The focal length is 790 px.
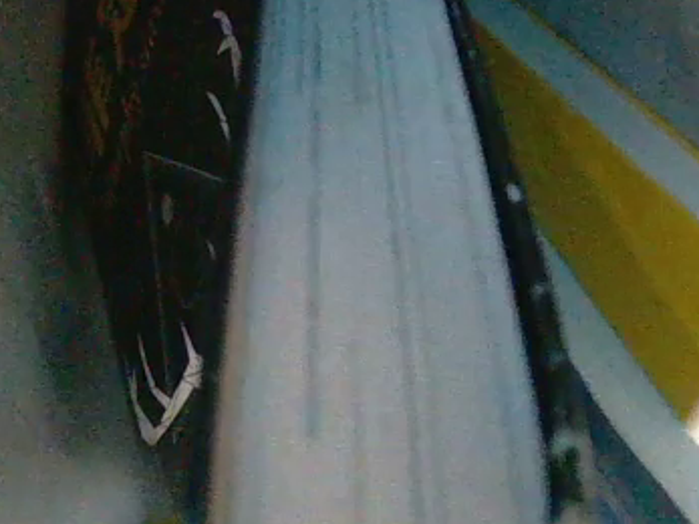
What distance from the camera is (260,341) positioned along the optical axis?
0.057 meters

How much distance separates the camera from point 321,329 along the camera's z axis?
5.8 cm

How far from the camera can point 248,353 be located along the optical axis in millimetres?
57

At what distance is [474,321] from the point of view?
5.9cm

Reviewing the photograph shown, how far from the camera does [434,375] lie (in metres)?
0.057

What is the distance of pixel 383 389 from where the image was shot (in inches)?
2.22

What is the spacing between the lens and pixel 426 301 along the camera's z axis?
0.059 meters

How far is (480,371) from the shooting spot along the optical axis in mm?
57

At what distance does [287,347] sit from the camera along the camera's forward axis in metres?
0.057
